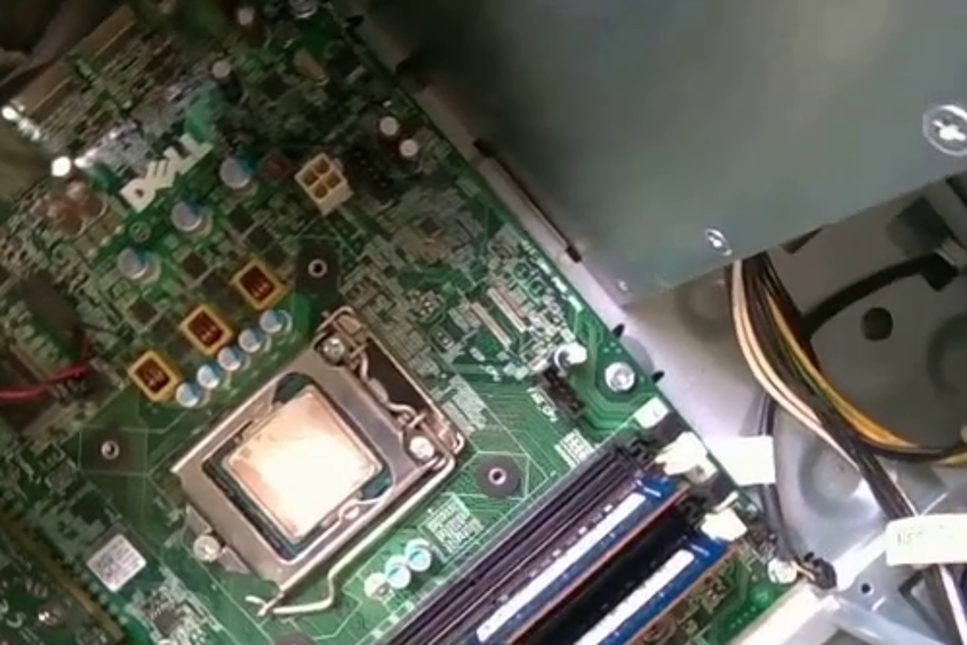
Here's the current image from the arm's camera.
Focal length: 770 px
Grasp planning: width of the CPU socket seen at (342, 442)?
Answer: roughly 2.6 inches
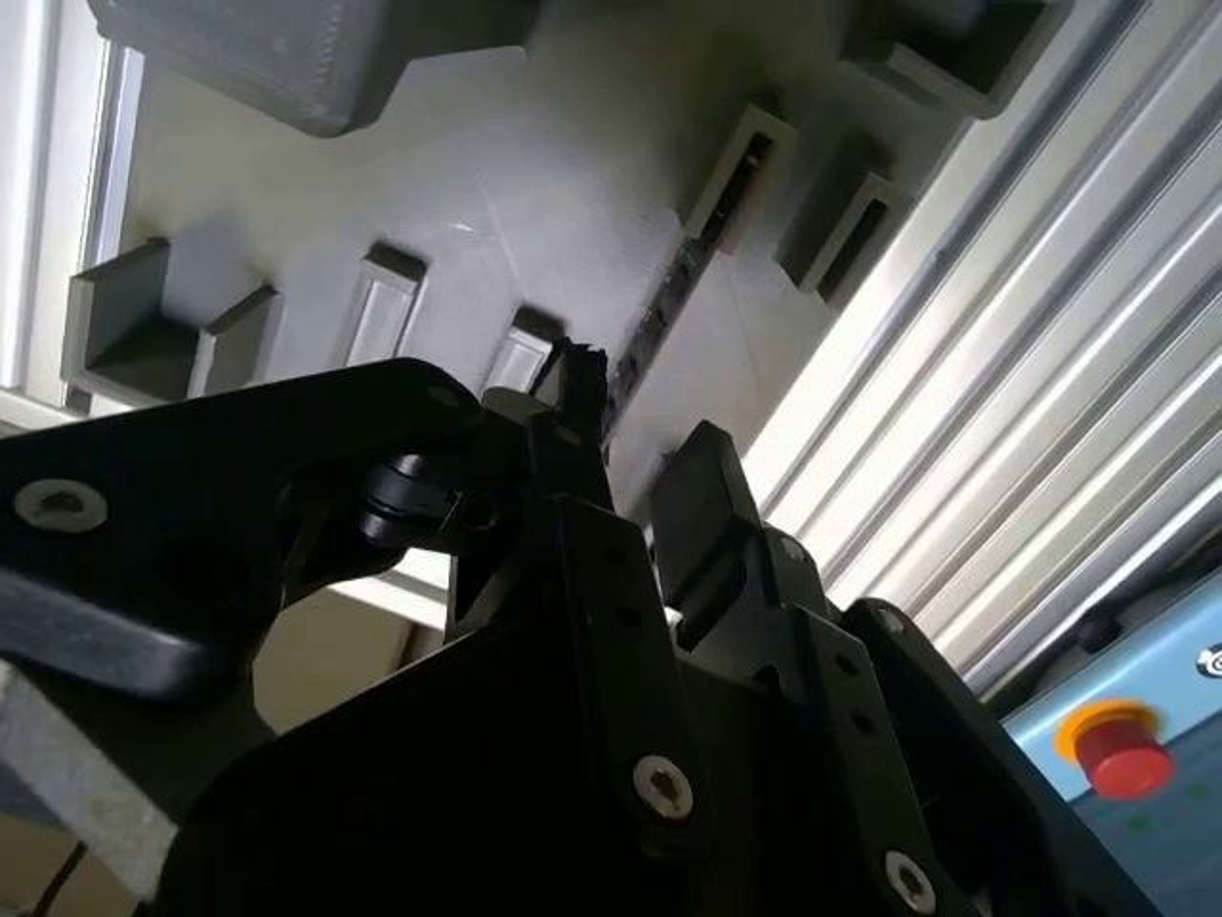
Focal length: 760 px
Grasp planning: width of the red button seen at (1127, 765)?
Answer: roughly 1.1 inches
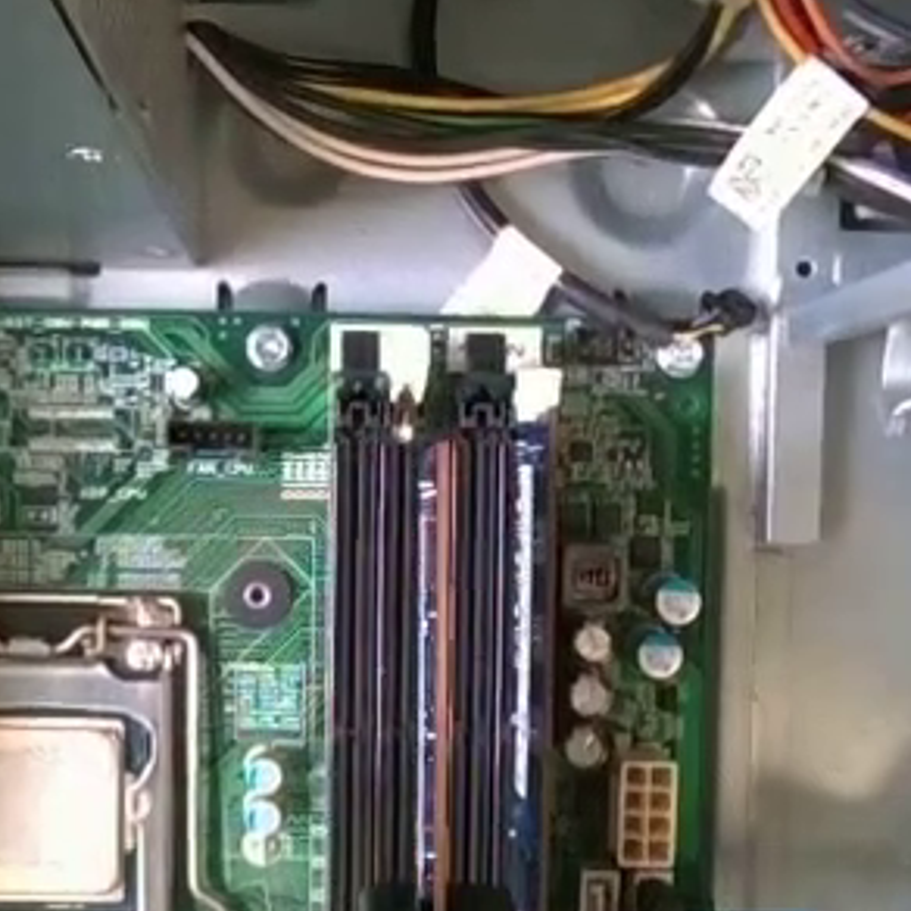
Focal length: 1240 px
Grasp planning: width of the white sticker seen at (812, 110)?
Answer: roughly 0.5 inches
